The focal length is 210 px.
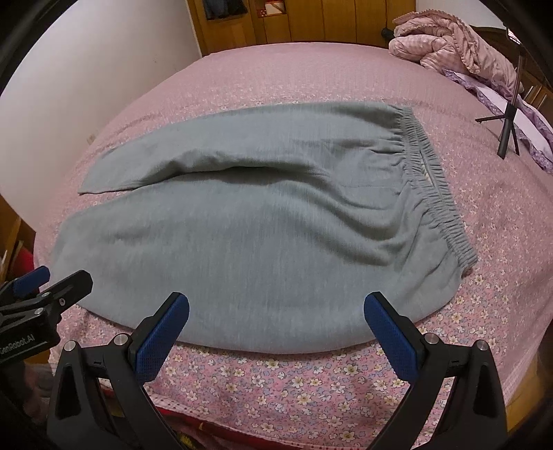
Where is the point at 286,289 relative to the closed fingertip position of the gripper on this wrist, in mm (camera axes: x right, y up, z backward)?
(6, -10, -45)

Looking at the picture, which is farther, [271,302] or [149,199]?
[149,199]

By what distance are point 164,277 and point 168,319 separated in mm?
127

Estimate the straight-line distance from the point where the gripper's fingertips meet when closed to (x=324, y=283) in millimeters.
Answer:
59

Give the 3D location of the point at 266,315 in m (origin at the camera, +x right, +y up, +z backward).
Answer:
(-0.009, -0.068, -0.167)

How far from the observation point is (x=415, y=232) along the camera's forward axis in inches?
7.00

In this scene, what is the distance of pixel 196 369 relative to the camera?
155 millimetres

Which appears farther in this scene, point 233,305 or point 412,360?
point 233,305

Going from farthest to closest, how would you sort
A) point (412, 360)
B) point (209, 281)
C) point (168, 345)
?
point (209, 281)
point (168, 345)
point (412, 360)

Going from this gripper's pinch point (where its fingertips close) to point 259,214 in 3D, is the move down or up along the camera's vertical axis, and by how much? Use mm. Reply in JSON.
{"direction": "up", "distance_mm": 55}

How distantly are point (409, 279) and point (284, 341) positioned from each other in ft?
0.397

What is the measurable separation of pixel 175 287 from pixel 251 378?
0.362 ft

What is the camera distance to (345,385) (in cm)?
13.4

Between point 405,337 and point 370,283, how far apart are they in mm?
109

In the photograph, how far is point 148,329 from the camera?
2.73 inches

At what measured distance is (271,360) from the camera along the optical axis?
0.518 feet

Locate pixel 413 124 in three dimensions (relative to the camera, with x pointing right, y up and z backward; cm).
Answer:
(20.6, 16.5, -24.3)

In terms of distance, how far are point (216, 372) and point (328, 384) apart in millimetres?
96

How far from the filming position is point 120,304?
179 mm

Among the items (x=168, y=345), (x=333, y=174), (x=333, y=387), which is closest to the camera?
(x=168, y=345)

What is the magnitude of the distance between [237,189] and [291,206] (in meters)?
0.064

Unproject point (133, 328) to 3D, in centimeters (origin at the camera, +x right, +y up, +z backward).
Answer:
(-14.8, -9.8, -16.7)

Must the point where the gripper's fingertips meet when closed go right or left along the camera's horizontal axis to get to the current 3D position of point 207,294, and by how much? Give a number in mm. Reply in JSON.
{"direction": "left", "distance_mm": 64}

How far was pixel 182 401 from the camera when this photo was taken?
0.135 metres

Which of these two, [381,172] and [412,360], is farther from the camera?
[381,172]

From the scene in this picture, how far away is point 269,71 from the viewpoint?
18.69 inches

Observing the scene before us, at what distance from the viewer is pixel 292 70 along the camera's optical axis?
1.526 ft
